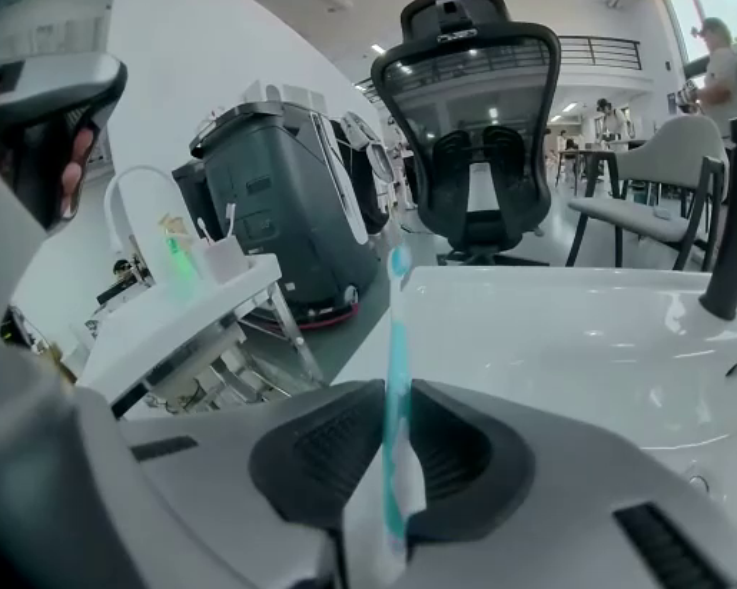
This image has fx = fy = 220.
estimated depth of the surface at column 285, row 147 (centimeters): 72.9
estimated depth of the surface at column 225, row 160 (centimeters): 75.9
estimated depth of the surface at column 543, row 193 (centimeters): 51.6
